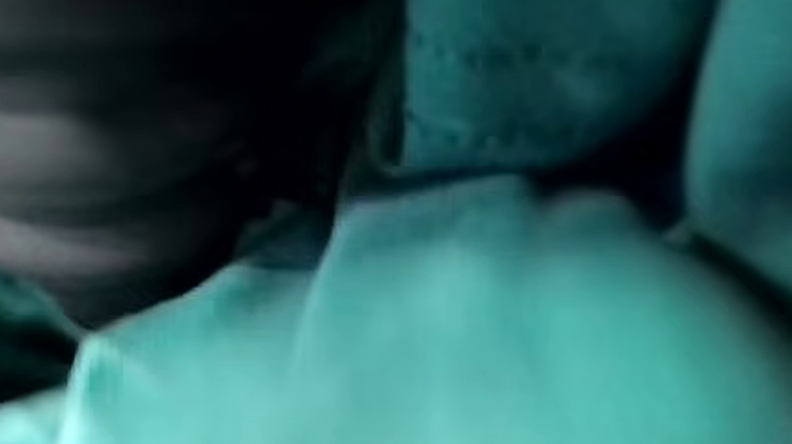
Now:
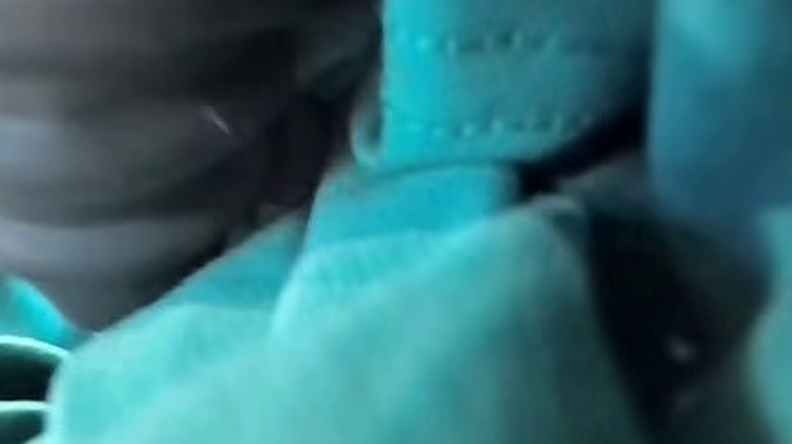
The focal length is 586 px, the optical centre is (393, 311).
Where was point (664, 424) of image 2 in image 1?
on the gripper
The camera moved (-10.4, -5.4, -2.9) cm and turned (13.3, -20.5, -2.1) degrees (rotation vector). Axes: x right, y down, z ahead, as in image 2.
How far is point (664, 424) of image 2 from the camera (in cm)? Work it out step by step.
Same point in image 1: it moves with the camera, so can't triangulate
Estimated depth ≈ 4.1 cm
